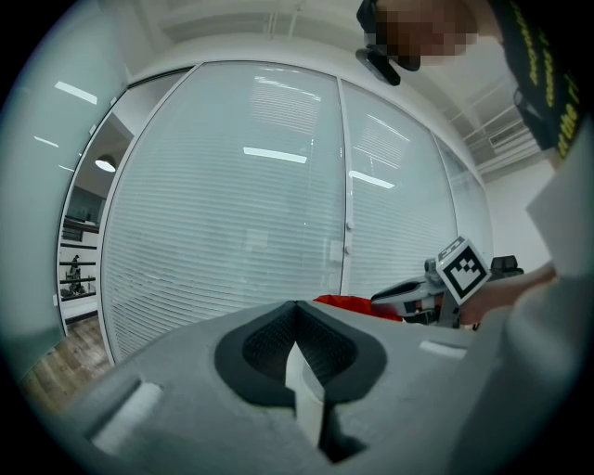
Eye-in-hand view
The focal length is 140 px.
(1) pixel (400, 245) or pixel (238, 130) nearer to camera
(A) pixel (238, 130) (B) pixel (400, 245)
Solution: A
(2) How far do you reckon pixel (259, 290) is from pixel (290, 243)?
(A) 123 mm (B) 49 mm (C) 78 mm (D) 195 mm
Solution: D
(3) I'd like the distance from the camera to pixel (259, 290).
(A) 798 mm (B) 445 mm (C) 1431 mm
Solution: B
